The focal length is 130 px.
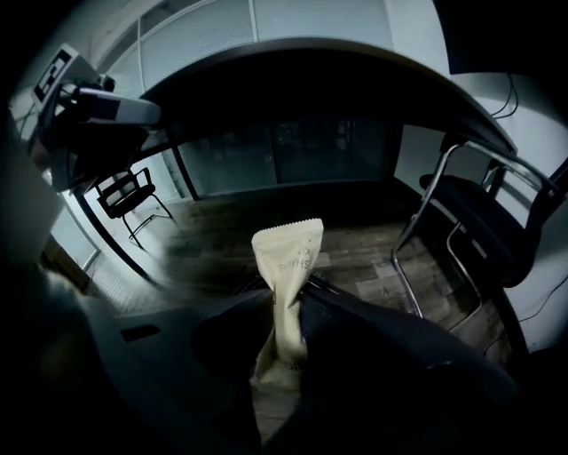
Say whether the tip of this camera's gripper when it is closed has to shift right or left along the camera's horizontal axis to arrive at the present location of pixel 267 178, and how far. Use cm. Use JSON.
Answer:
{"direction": "left", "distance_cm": 18.1}

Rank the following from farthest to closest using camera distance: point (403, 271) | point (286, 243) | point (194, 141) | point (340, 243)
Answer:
1. point (194, 141)
2. point (340, 243)
3. point (403, 271)
4. point (286, 243)

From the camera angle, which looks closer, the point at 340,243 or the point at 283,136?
the point at 340,243

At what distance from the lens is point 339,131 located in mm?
1055

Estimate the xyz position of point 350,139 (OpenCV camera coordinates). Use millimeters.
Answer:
(617, -822, 1089)

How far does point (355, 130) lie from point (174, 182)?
2.063 m

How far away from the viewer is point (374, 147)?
1120mm

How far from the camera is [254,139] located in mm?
1103

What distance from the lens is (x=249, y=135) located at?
1075mm

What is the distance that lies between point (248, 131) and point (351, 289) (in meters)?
1.402

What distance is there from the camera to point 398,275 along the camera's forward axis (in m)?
0.539

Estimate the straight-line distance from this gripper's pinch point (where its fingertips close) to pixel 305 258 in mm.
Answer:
35

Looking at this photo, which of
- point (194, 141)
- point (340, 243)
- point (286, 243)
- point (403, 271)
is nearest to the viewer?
point (286, 243)

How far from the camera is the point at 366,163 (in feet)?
4.015

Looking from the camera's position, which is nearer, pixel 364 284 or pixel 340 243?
pixel 364 284

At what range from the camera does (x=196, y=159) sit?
1.166 metres

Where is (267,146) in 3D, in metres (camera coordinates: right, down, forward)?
(-0.171, -0.732, 1.143)

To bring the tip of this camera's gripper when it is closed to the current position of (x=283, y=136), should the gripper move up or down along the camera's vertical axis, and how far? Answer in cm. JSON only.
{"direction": "up", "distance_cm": 85.6}

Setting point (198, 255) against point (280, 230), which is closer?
point (280, 230)

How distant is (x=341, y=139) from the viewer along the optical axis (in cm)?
109.9

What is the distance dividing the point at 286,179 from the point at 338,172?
0.556m

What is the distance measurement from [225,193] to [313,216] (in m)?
1.017

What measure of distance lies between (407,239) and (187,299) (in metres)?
1.339

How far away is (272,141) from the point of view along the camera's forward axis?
112.0 centimetres

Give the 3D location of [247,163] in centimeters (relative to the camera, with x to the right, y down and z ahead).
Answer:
(-38.3, -60.2, 123.6)

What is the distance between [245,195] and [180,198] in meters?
0.939

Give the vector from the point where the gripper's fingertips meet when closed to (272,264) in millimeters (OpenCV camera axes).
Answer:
(-5, -20, 3)
